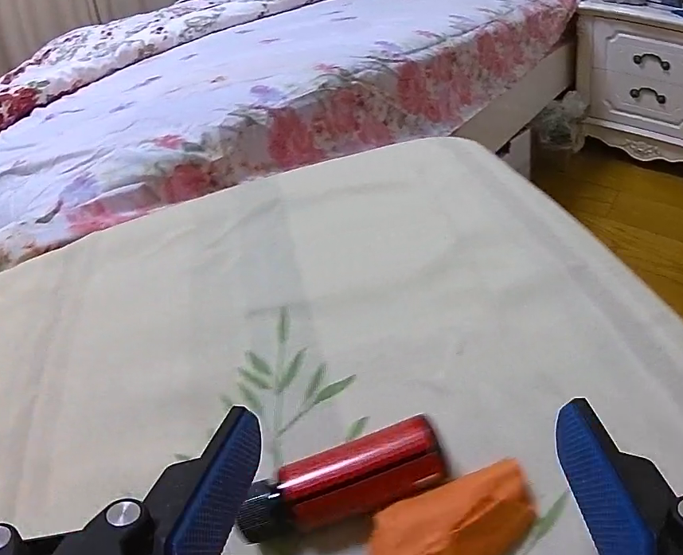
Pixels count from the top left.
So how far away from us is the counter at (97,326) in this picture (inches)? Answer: The counter at (97,326) sits about 10.1 in away.
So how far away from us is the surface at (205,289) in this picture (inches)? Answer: The surface at (205,289) sits about 10.3 in away.
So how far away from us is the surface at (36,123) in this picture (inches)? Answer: The surface at (36,123) sits about 32.8 in away.
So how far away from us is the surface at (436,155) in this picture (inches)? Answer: The surface at (436,155) sits about 13.1 in away.
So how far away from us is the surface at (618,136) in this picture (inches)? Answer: The surface at (618,136) sits about 55.5 in away.
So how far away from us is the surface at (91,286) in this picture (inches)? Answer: The surface at (91,286) sits about 11.4 in away.
